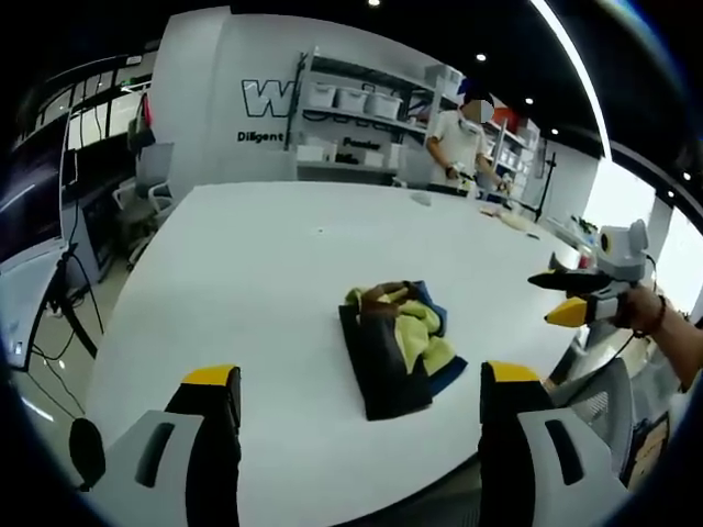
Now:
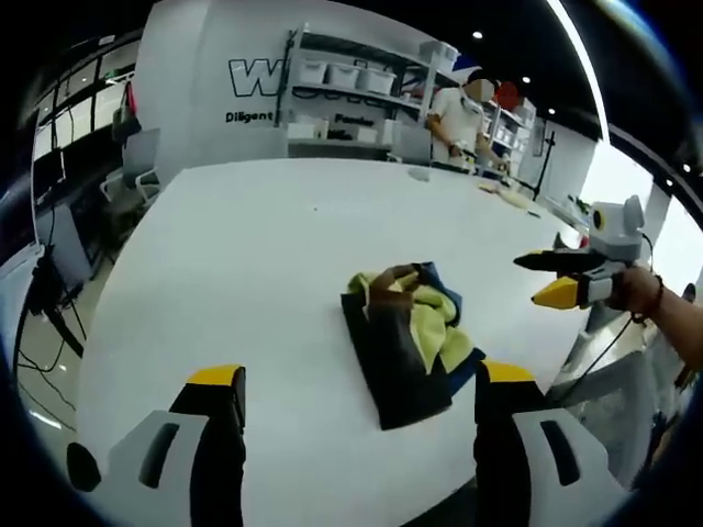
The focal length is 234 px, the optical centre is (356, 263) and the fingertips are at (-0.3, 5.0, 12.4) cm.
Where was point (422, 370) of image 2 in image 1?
[403, 369]
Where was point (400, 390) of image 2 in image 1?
[384, 387]
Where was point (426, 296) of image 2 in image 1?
[412, 309]
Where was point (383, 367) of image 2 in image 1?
[371, 366]
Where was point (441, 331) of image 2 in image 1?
[423, 337]
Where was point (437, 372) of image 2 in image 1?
[419, 374]
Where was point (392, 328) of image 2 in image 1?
[379, 333]
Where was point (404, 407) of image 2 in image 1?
[388, 403]
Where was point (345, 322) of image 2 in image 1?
[342, 330]
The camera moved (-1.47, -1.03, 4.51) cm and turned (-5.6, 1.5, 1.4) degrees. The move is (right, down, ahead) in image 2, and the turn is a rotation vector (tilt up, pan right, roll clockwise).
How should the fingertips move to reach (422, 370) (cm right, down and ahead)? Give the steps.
Match in image 1: (403, 369)
Lens distortion: small
Corrected for the turn = (403, 369) rotated by (5.6, -1.5, -1.4) degrees = (397, 341)
Shift in y = 341 − 370 = -29 px
Pixels from centre = 341 − 263 = 78 px
Depth = (focal length × move down − pixels from centre × move ahead) ÷ shift = (234 × (-1.03) − 78 × 4.51) ÷ (-29) = (-241.02 − 351.78) ÷ (-29) = -592.8 ÷ (-29) = 20.4 cm
Right of the camera ≈ 6.4 cm
Down from the camera ≈ 10.4 cm
From the fingertips = (right, down, depth) − fingertips = (6.4, 10.4, 20.4) − (-0.3, 5.0, 12.4) = (6.7, 5.4, 8.0) cm
Between the fingers? no
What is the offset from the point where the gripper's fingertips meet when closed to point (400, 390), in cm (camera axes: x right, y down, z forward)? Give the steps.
Match in image 1: (384, 387)
Lens distortion: large, but it mostly cancels out here
Corrected for the turn = (384, 387) rotated by (5.6, -1.5, -1.4) degrees = (379, 358)
Shift in y = 358 − 390 = -32 px
Pixels from centre = 358 − 263 = 95 px
Depth = (focal length × move down − pixels from centre × move ahead) ÷ shift = (234 × (-1.03) − 95 × 4.51) ÷ (-32) = (-241.02 − 428.45) ÷ (-32) = -669.47 ÷ (-32) = 20.9 cm
Right of the camera ≈ 4.4 cm
Down from the camera ≈ 12.9 cm
From the fingertips = (right, down, depth) − fingertips = (4.4, 12.9, 20.9) − (-0.3, 5.0, 12.4) = (4.7, 7.9, 8.5) cm
Between the fingers? no
